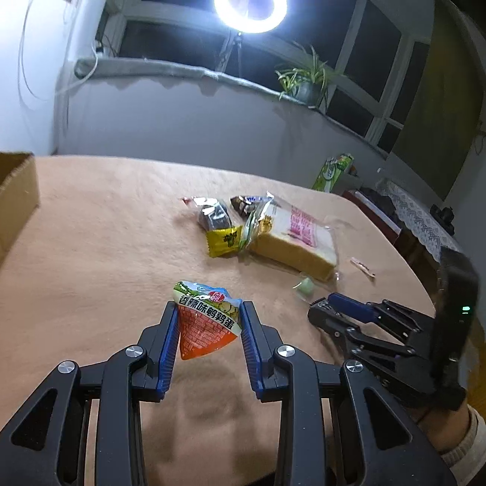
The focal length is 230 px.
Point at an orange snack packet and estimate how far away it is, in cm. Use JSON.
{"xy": [205, 325], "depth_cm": 10.5}
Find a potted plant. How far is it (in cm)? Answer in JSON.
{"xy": [306, 84], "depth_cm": 68.0}
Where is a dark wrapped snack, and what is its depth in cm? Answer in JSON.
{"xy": [215, 215], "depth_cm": 25.1}
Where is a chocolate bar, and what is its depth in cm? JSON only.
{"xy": [246, 200], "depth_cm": 31.0}
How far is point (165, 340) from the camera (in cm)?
8.4
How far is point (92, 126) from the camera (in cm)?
62.1
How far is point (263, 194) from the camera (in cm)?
38.7
